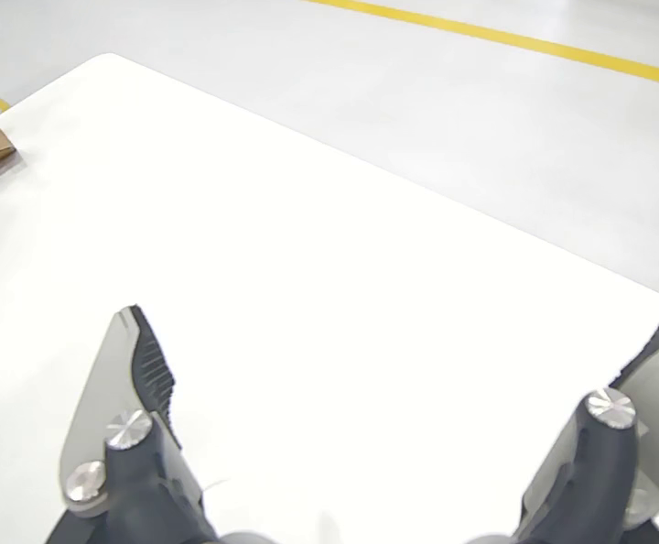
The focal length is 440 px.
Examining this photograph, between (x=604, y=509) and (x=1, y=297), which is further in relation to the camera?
(x=1, y=297)

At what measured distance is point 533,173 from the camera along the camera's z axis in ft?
3.969

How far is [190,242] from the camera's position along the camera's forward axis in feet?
1.416

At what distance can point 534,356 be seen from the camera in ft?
0.944

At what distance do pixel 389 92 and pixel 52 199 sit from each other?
1.323 meters

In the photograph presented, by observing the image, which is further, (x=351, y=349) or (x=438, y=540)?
(x=351, y=349)

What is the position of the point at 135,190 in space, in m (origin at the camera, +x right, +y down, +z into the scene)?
(-0.210, -0.089, 0.496)

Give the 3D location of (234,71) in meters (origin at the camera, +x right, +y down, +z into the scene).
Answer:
(-0.404, -0.841, 1.883)

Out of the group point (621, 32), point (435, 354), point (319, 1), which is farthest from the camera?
point (319, 1)

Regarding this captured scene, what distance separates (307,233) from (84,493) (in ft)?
1.100

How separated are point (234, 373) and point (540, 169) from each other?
117.2cm

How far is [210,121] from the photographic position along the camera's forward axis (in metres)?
0.543

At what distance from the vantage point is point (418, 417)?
0.285 m

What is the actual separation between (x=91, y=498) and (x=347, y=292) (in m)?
0.285

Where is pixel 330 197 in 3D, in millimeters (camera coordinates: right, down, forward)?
(-1, -72, 425)

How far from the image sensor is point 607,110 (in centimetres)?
131.4

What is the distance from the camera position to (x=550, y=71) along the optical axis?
1.496m

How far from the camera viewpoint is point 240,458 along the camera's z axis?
0.300 meters

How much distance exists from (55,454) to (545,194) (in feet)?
3.927

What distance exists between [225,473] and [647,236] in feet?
3.753

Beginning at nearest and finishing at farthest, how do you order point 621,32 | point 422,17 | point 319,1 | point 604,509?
point 604,509 < point 621,32 < point 422,17 < point 319,1

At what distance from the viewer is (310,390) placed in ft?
1.037

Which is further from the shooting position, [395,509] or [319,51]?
[319,51]
